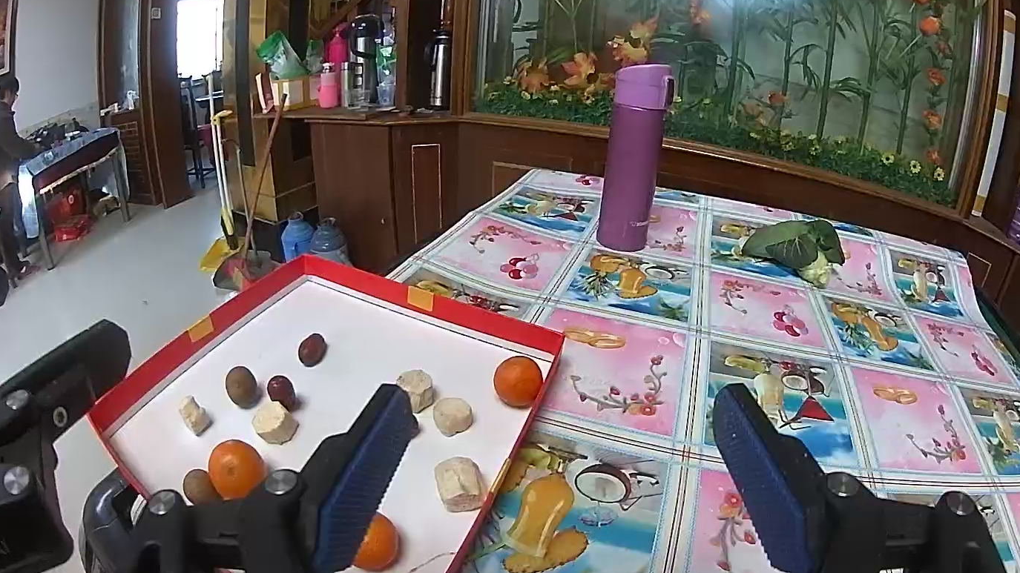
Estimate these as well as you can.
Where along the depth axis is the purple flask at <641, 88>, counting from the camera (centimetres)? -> 46.6 centimetres
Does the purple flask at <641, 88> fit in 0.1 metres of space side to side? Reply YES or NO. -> YES
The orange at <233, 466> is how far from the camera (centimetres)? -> 18.1 centimetres
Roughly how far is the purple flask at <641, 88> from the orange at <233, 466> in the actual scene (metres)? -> 0.493 metres
